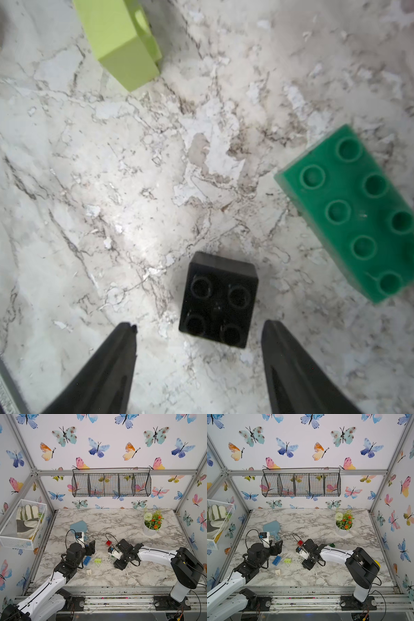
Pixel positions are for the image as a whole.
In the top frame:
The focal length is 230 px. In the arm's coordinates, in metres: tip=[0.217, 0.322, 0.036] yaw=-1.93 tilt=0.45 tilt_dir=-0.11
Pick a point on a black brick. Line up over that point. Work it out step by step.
Black brick: pixel (218, 297)
Spot straight below the gripper: (196, 328)
Error right in the image ≈ 0.010 m
Error up in the image ≈ 0.013 m
Image right, in the arm's axes = (cos(yaw), sin(yaw)) = (cos(-1.93), sin(-1.93)) = (-0.352, -0.936)
Image up, in the arm's axes = (-sin(yaw), cos(yaw)) = (0.936, -0.352)
Move = error right × image right + error up × image up = 0.010 × (-0.352, -0.936) + 0.013 × (0.936, -0.352) = (0.009, -0.014) m
Goal = tip + move = (0.217, 0.322) + (0.009, -0.014) = (0.226, 0.308) m
Length of the move = √(0.009² + (-0.014)²) = 0.017 m
Lined up to begin with (within 0.02 m)? 0.017 < 0.02, so yes
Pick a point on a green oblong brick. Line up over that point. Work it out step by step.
Green oblong brick: pixel (362, 215)
Spot straight below the gripper: (196, 328)
Error right in the image ≈ 0.068 m
Error up in the image ≈ 0.048 m
Image right, in the arm's axes = (cos(yaw), sin(yaw)) = (cos(-1.93), sin(-1.93)) = (-0.352, -0.936)
Image up, in the arm's axes = (-sin(yaw), cos(yaw)) = (0.936, -0.352)
Move = error right × image right + error up × image up = 0.068 × (-0.352, -0.936) + 0.048 × (0.936, -0.352) = (0.021, -0.081) m
Goal = tip + move = (0.217, 0.322) + (0.021, -0.081) = (0.238, 0.241) m
Length of the move = √(0.021² + (-0.081)²) = 0.084 m
Lined up to begin with (within 0.02 m)? 0.084 ≥ 0.02, so no
